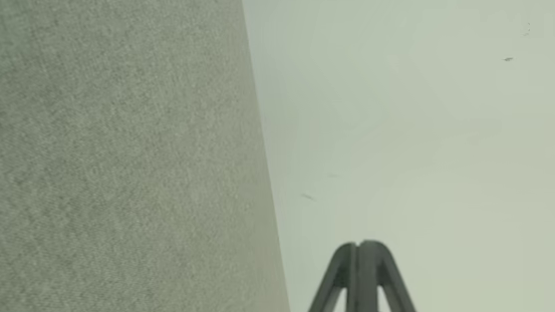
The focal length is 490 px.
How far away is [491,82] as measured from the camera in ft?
1.37

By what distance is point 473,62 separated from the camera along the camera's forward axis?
1.382ft

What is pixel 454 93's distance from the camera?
428 mm

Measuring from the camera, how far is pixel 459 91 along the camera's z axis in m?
0.43

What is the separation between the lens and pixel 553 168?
1.346 ft

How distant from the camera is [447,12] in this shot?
42.5 cm
